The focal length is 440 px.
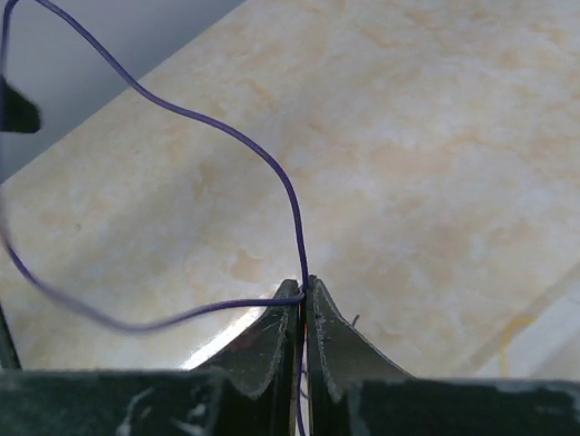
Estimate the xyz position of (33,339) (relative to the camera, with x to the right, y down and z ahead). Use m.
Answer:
(-0.266, 0.127, 0.461)

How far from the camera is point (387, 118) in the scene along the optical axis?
45.2cm

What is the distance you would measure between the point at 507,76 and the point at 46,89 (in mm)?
563

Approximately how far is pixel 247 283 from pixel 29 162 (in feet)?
1.364

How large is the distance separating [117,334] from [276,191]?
21.1cm

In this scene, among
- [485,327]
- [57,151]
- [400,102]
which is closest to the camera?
[485,327]

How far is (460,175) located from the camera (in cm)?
40.0

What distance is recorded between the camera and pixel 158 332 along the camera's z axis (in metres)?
0.422

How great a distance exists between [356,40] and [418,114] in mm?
134

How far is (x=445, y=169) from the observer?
0.407 m

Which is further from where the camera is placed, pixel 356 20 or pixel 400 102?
pixel 356 20

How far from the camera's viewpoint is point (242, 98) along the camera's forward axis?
52.3 cm

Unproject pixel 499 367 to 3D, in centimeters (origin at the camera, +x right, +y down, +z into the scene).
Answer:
(14.5, 10.3, 28.9)

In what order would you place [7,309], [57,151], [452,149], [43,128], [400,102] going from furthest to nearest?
1. [43,128]
2. [57,151]
3. [7,309]
4. [400,102]
5. [452,149]

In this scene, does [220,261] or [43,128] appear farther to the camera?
[43,128]

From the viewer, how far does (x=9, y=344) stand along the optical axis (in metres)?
0.469

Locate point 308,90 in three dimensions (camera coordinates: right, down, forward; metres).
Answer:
(0.021, -0.145, 0.499)

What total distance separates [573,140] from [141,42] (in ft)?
1.793

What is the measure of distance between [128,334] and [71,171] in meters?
0.238

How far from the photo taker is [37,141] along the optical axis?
0.626 metres

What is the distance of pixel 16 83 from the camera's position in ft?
1.858

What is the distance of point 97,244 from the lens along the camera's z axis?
1.610 feet

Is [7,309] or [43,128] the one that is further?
[43,128]
